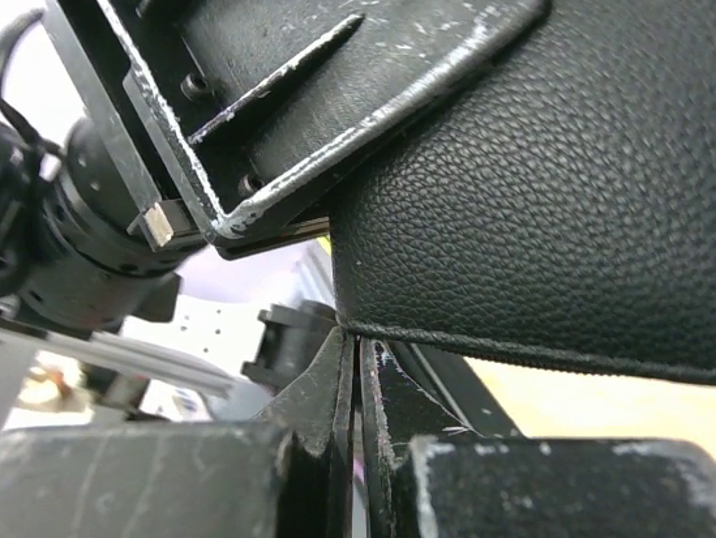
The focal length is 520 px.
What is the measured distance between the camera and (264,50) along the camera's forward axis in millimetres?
117

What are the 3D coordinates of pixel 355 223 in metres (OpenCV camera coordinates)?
(-0.001, -0.010, 0.118)

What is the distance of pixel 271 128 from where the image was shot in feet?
0.400

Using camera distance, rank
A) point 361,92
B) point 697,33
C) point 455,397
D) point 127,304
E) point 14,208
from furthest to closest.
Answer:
1. point 455,397
2. point 127,304
3. point 14,208
4. point 361,92
5. point 697,33

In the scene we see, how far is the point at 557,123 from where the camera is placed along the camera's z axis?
94mm

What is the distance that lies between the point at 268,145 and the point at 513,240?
62 millimetres

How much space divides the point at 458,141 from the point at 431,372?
1.328 feet

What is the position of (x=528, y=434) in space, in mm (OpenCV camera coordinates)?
(128, 124, 380)

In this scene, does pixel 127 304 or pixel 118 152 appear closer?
pixel 118 152

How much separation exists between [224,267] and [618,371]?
0.685 metres

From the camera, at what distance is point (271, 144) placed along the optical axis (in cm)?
12.2

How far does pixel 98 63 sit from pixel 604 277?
135 mm

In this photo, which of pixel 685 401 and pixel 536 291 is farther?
pixel 685 401

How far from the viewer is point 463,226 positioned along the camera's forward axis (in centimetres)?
10.4

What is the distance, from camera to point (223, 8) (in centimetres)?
12.3

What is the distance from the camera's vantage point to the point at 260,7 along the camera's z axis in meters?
0.117

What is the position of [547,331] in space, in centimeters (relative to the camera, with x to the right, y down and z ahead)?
(3.7, 1.2, 9.9)

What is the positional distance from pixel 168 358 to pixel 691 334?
758mm

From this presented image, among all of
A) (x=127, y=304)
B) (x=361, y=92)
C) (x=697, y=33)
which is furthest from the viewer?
(x=127, y=304)

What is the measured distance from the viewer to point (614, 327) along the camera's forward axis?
0.093 meters

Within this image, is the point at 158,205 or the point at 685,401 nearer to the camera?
the point at 158,205

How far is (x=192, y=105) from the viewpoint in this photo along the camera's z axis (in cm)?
12.7

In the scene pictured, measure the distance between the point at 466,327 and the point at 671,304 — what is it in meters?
0.038
